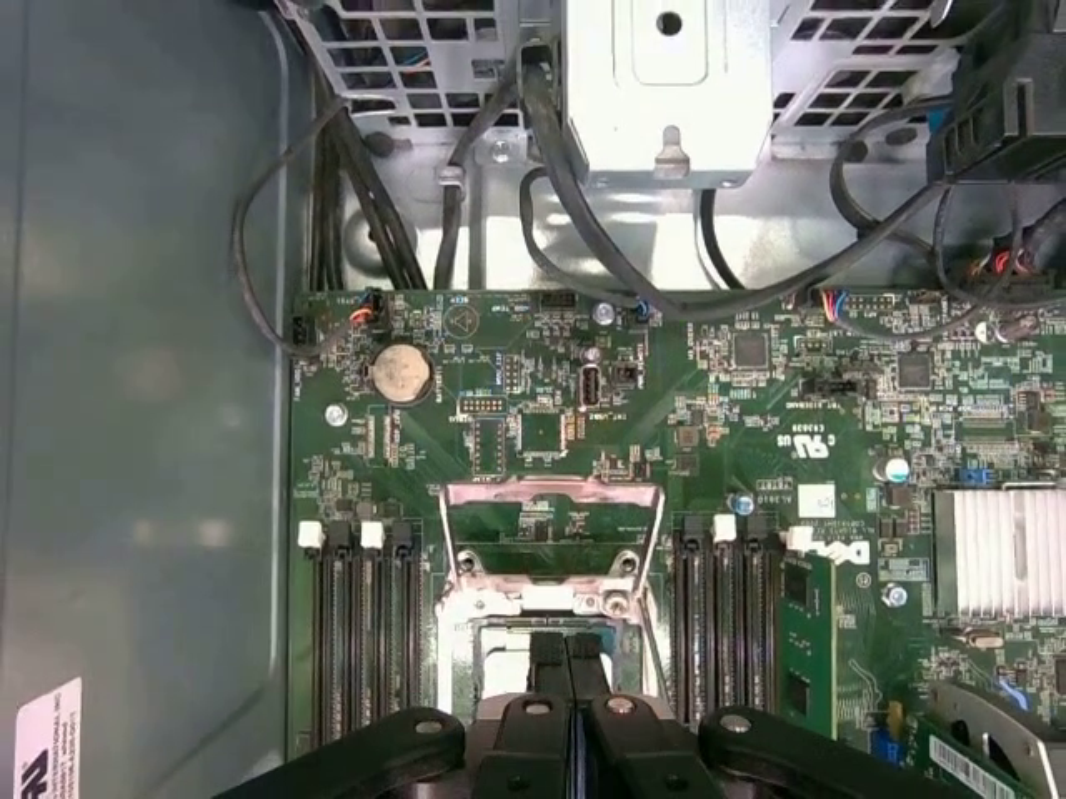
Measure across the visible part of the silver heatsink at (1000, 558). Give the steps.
Actual size ≈ 4.1 cm
Opposite edges: (1000, 491), (1000, 616)
Size in pixels = 616 − 491 = 125 px
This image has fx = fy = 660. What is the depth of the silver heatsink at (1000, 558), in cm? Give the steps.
Distance from the camera = focal length × actual size ÷ size in pixels = 660 × 4.1 ÷ 125 = 21.6 cm
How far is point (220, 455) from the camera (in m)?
0.187
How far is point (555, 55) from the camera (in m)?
0.170
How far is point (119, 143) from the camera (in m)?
0.134
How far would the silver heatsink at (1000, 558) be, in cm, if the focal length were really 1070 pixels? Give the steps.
Distance from the camera = focal length × actual size ÷ size in pixels = 1070 × 4.1 ÷ 125 = 35.1 cm
